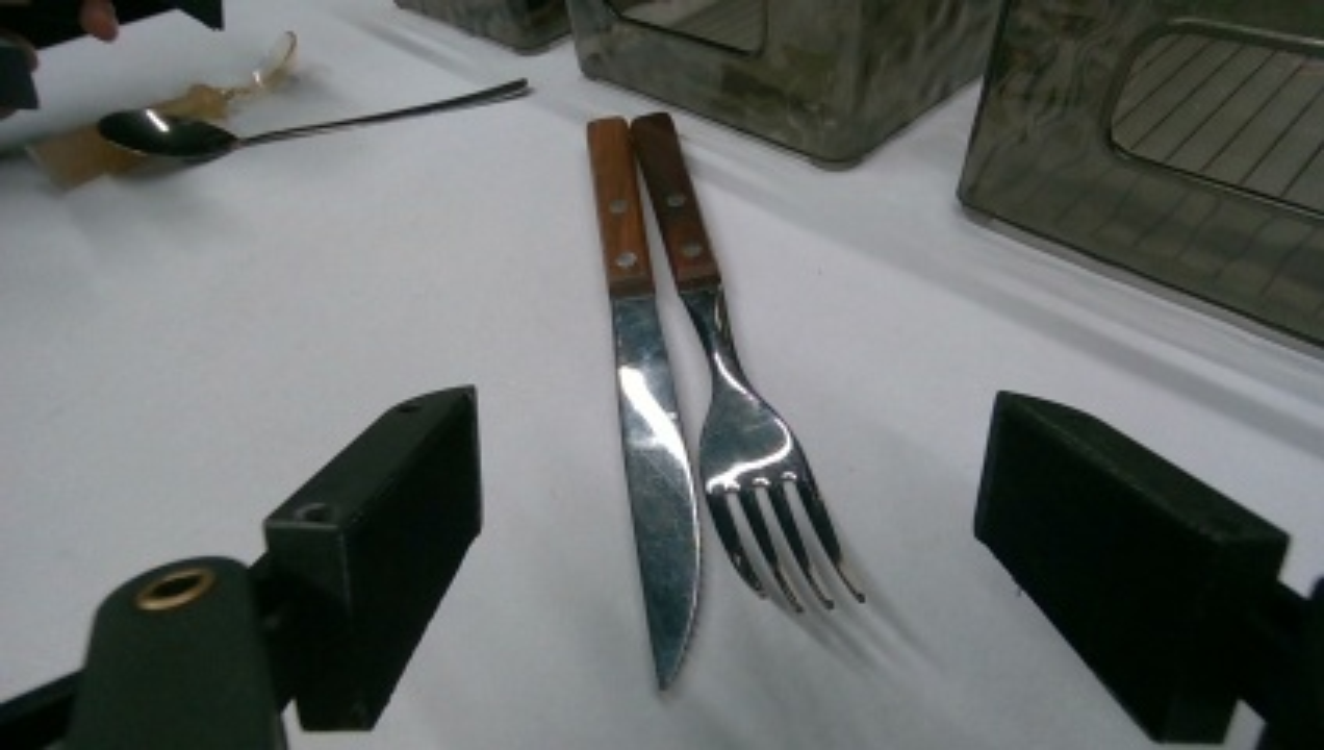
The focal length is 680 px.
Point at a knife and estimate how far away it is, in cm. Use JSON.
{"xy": [660, 476], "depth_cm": 15.3}
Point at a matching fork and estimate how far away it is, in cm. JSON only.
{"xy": [750, 454], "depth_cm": 15.5}
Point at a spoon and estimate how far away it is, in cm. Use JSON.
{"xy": [145, 132], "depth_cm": 29.0}
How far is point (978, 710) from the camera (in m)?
0.114
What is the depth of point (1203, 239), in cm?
16.1
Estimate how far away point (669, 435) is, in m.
0.161
